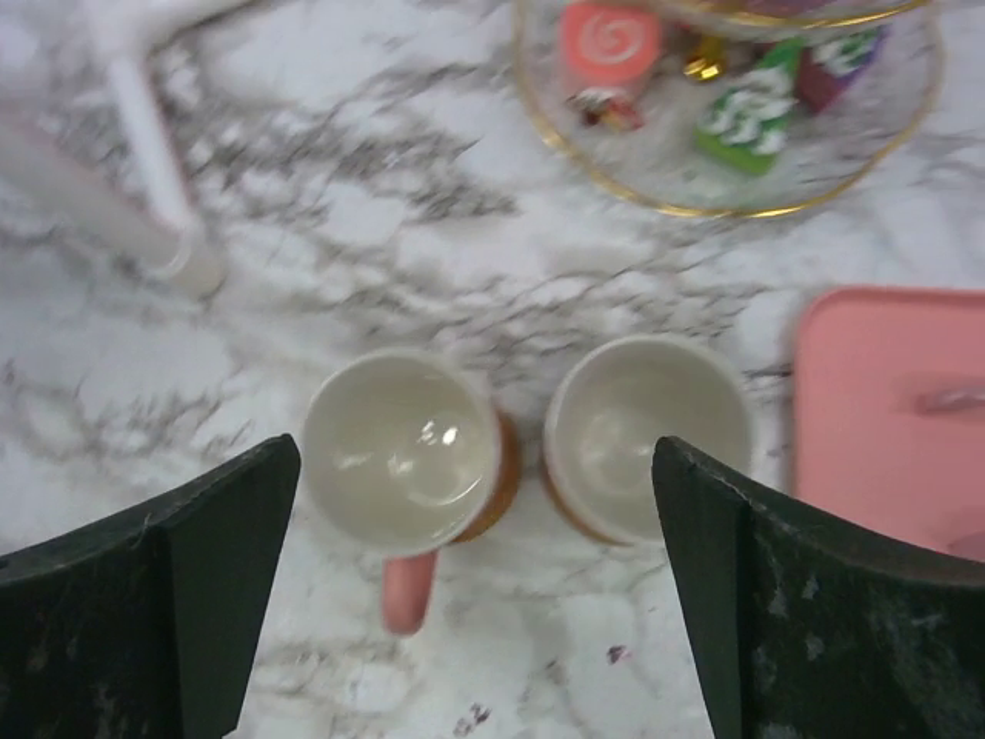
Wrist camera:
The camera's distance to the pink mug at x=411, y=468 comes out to 34.5 cm.
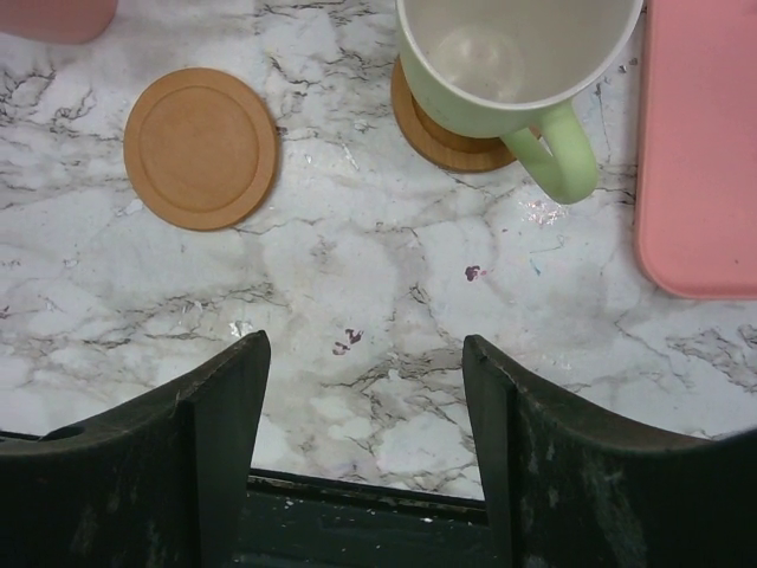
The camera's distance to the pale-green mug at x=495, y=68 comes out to 25.3 cm.
